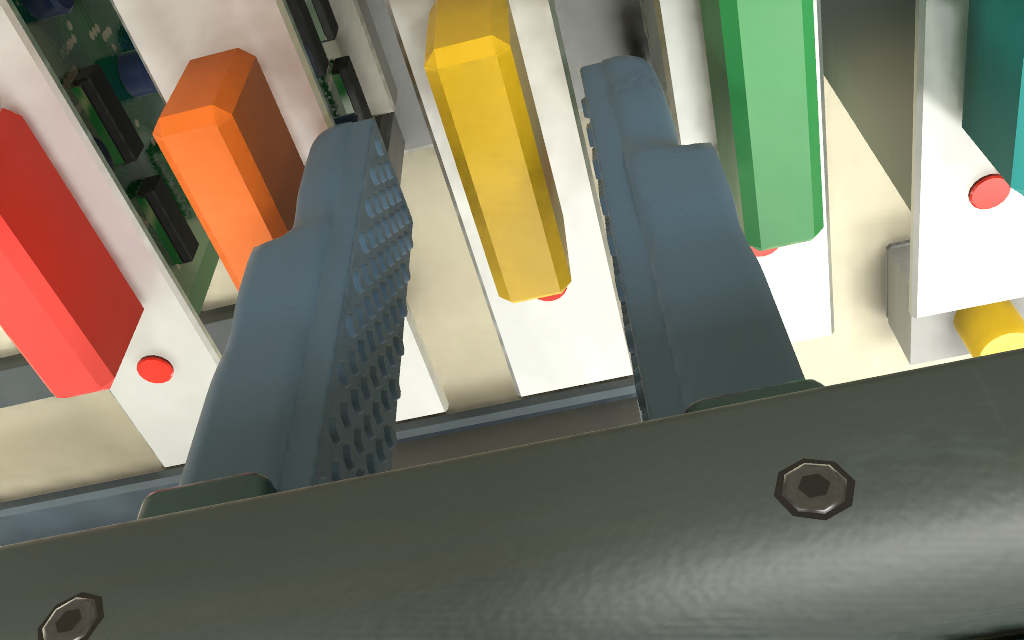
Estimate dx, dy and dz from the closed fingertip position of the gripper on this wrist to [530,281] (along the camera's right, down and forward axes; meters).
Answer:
(0.006, 0.021, 0.002)

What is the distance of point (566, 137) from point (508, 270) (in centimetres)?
2.7

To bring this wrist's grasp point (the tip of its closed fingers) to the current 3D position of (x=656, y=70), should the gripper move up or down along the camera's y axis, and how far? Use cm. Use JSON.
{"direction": "up", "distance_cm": 3.8}

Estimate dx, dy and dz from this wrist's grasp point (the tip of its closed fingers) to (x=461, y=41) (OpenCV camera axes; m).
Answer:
(-0.004, -0.010, -0.021)

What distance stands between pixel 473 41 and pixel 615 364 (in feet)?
0.279

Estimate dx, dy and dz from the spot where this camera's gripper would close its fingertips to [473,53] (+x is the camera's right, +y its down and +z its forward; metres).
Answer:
(-0.002, -0.009, -0.022)

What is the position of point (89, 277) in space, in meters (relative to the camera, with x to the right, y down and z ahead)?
(-0.072, -0.007, 0.164)

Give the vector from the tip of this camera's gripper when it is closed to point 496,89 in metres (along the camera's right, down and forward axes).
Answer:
(0.001, -0.004, -0.019)

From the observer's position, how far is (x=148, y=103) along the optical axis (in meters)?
0.225

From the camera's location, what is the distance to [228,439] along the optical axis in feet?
0.315

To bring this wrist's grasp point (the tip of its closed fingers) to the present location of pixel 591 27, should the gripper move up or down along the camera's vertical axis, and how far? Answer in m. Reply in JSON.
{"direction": "up", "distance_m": 0.052}

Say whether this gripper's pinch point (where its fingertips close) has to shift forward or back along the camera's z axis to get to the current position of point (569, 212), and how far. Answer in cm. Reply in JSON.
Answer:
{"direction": "forward", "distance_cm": 2.1}

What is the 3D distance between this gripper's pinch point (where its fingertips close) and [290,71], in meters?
0.034

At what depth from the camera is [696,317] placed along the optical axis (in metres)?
0.092

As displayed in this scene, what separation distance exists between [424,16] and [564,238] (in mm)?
41

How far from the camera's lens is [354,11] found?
0.244m

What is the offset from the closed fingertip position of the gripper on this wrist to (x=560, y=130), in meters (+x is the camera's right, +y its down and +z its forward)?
(0.011, -0.005, 0.011)

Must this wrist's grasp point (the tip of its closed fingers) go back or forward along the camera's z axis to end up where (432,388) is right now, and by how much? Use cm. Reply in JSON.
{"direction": "forward", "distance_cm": 4.7}

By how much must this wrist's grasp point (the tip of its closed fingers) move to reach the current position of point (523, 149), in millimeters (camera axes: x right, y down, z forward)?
(5, 3, -13)

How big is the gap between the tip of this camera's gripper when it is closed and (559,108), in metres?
0.016
